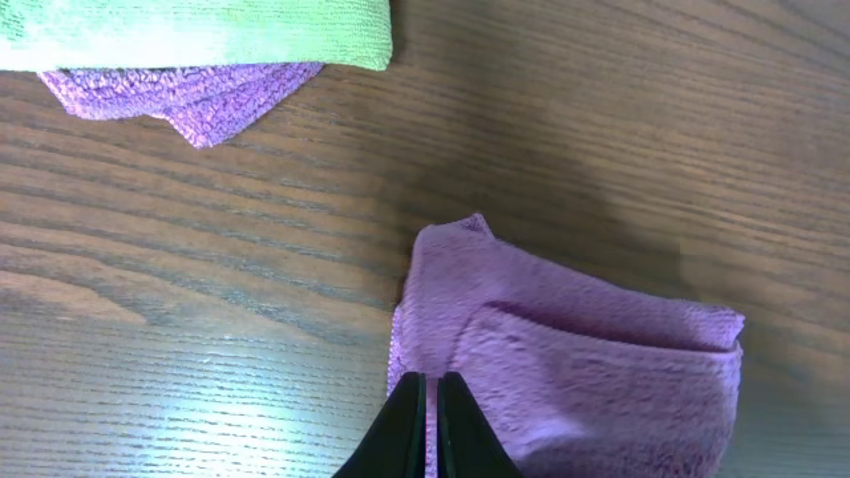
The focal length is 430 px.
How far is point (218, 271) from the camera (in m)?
0.193
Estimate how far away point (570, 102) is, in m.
0.228
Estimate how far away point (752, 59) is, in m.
0.250
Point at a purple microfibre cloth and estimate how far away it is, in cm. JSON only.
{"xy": [598, 364], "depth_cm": 15.5}
